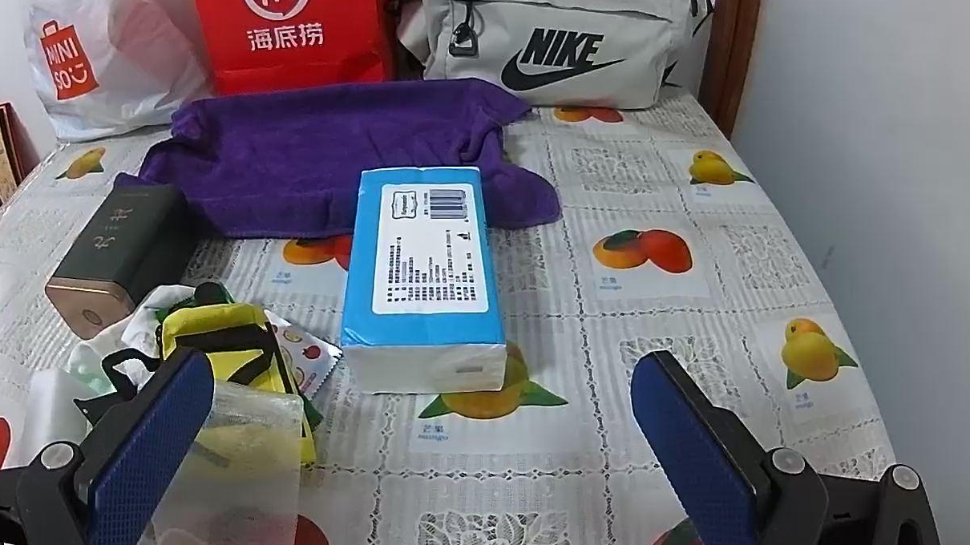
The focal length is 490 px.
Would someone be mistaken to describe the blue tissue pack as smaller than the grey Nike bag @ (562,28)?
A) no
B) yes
A)

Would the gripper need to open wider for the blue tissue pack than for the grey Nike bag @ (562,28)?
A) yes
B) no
B)

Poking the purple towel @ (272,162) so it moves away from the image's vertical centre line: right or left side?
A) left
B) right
B)

